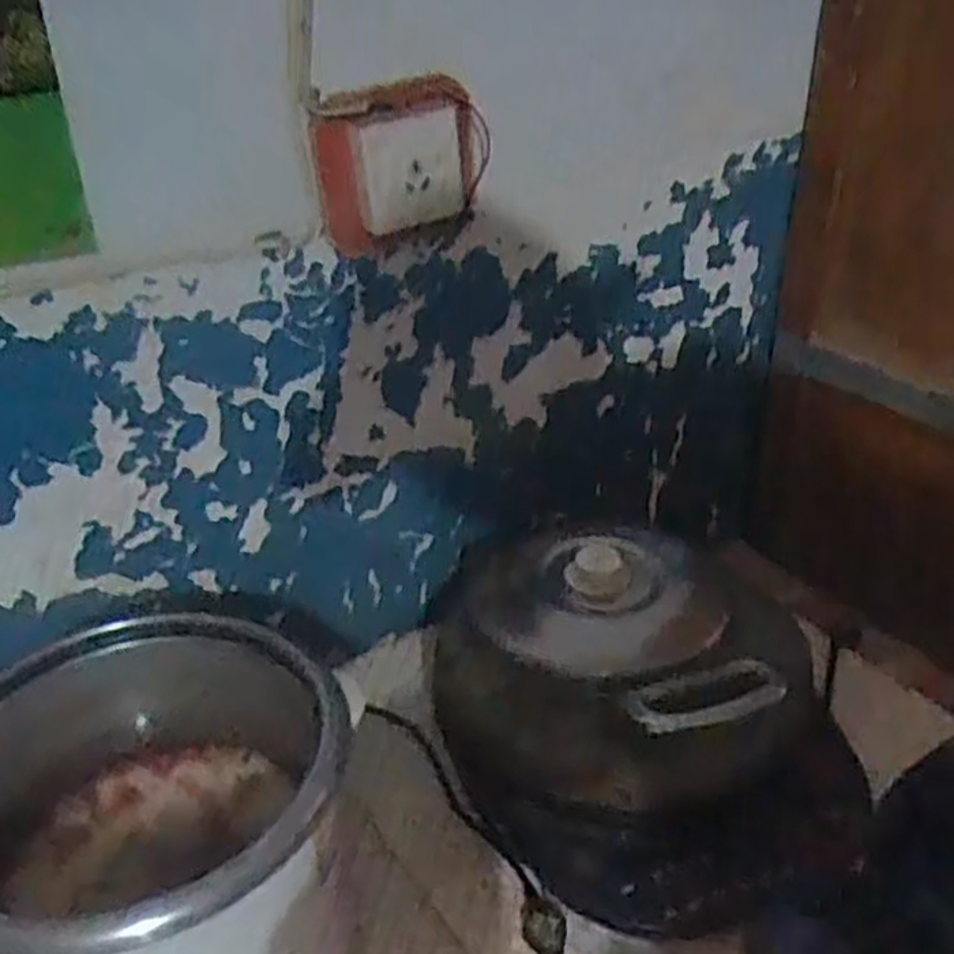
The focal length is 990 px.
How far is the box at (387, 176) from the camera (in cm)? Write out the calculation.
Endpoints: (315, 182), (490, 146)
True span ≈ 14.6 cm
Span in the image = √((490 − 315)² + (182 − 146)²) = 179 px
Depth = focal length × true span ÷ span in the image = 990 × 14.6 ÷ 179 = 80.7 cm
